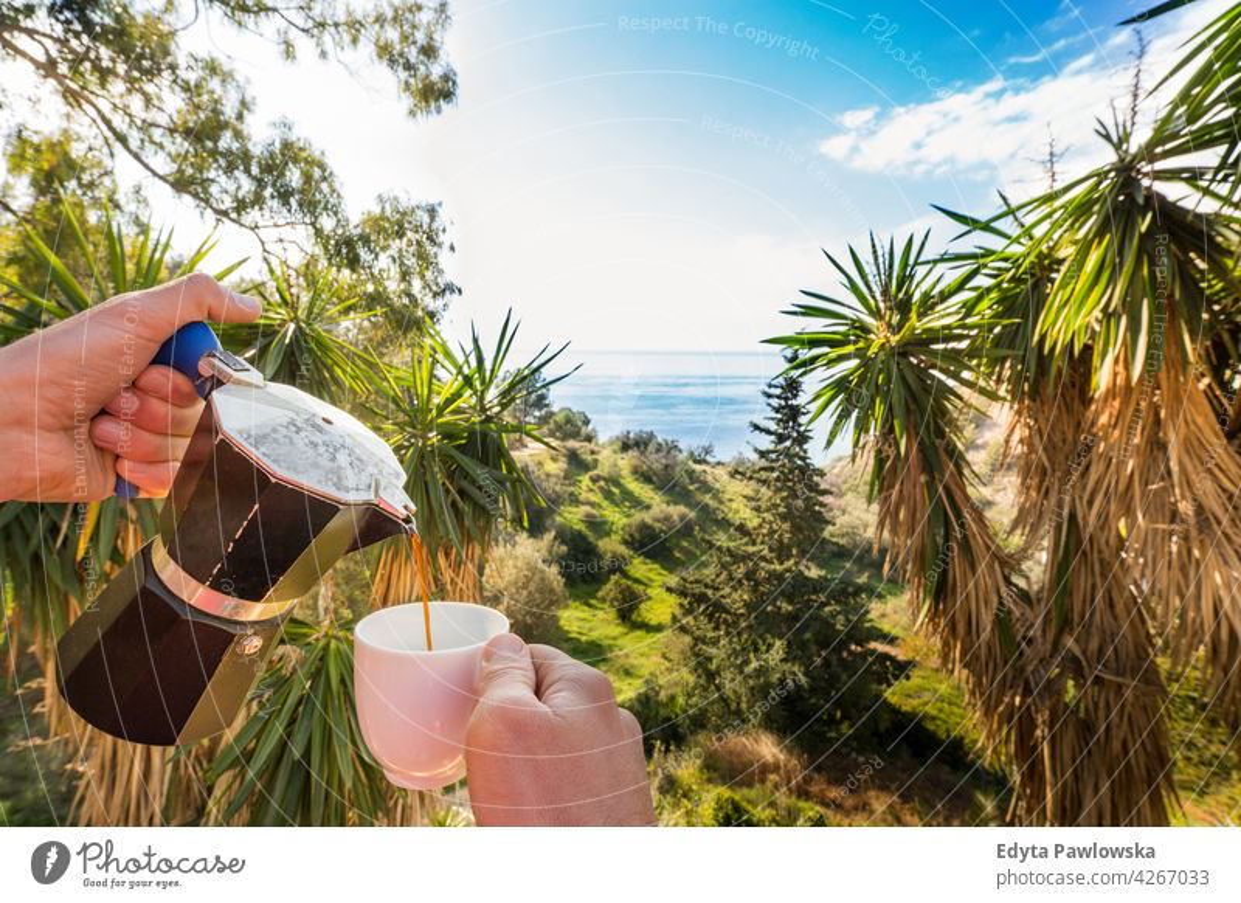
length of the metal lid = 98 mm
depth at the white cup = 358 mm
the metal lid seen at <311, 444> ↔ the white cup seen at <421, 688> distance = 121 mm
